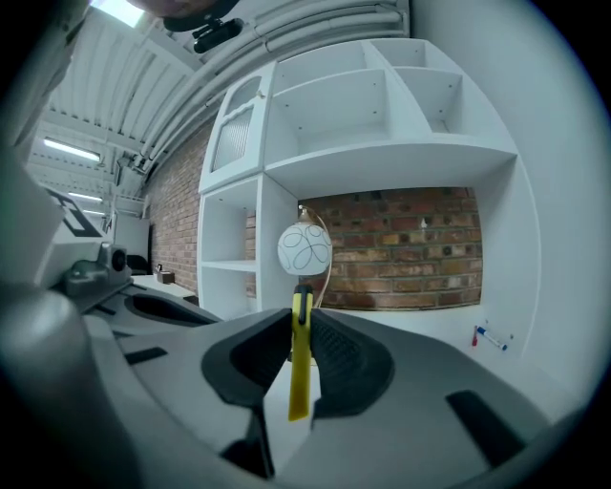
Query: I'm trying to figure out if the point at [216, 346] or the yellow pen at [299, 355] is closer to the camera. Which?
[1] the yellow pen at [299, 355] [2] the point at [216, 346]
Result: [2]
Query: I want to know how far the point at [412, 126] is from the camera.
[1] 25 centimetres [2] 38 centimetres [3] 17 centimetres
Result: [1]
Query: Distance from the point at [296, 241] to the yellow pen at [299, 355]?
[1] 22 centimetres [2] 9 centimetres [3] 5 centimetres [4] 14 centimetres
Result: [1]
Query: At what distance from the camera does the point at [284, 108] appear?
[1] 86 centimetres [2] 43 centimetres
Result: [2]
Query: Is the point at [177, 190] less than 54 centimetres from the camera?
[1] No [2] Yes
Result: [1]
